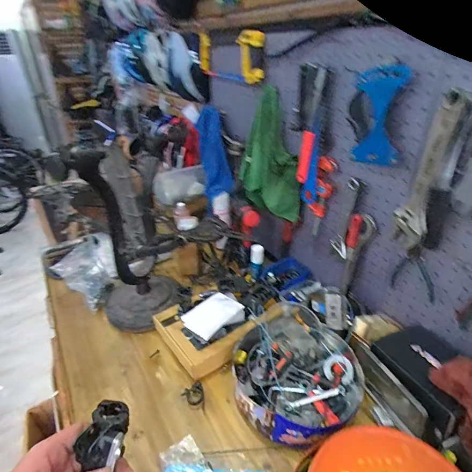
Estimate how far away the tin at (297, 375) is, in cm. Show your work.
Opposite edges: (244, 335), (346, 424)
Real size parallel to the image plane ≈ 32.8 cm
Size in pixels = √((346 - 244)² + (424 - 335)²) = 135 px
Focal length ≈ 320 px
Depth = focal length · real size / size in pixels = 320 · 32.8 / 135 = 77.7 cm
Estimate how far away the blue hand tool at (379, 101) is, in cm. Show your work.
Opposite edges: (387, 63), (370, 164)
Real size parallel to the image plane ≈ 22.3 cm
Size in pixels = √((387 - 370)² + (164 - 63)²) = 102 px
Depth = focal length · real size / size in pixels = 320 · 22.3 / 102 = 70.0 cm
